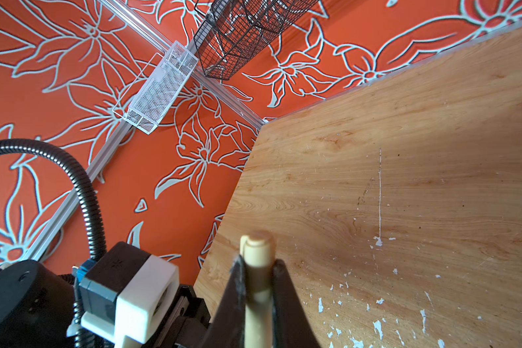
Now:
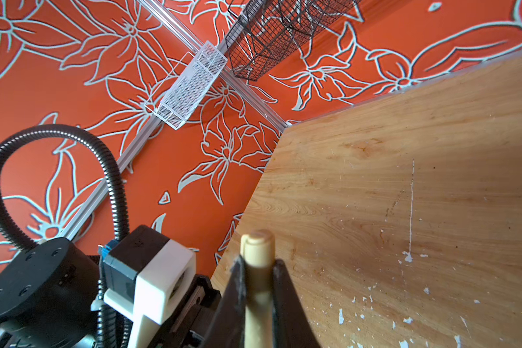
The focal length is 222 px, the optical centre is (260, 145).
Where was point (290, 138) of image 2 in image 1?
[268, 135]
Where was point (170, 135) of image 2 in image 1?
[142, 140]
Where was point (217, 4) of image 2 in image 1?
[183, 3]
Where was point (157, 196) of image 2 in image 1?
[133, 204]
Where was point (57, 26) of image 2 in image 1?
[6, 29]
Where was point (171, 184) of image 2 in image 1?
[146, 191]
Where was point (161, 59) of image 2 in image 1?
[128, 61]
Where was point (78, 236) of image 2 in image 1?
[46, 255]
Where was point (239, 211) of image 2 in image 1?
[220, 212]
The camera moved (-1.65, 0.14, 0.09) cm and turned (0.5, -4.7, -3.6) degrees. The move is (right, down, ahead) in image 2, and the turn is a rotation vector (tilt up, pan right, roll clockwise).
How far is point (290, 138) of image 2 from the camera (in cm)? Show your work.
In image 1: (268, 135)
Lens distortion: small
Corrected for the turn = (268, 135) rotated by (-0.5, 4.7, 3.6) degrees = (287, 138)
Disparity in x = 287 - 290 = -3 px, too small to triangulate
Depth ~ 87.0 cm
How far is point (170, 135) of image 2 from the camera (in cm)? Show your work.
In image 1: (142, 140)
Lens distortion: small
Corrected for the turn = (142, 140) rotated by (-0.5, 4.7, 3.6) degrees = (165, 136)
Disparity in x = 165 - 170 = -5 px, too small to triangulate
Depth ~ 76.0 cm
